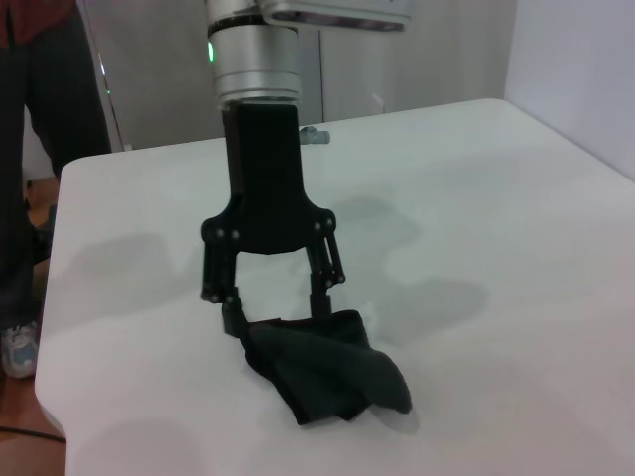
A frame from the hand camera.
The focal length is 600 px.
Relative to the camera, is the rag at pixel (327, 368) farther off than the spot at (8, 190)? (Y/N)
N.

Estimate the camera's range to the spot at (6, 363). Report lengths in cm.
Depth: 141 cm.

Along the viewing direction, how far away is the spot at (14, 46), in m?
Somewhere near 1.14 m.

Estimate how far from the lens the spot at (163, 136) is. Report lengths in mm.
The spot at (163, 136) sits about 1894 mm away.

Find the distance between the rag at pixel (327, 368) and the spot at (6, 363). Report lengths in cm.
127 cm or so.

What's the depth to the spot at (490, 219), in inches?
Somewhere near 23 in.

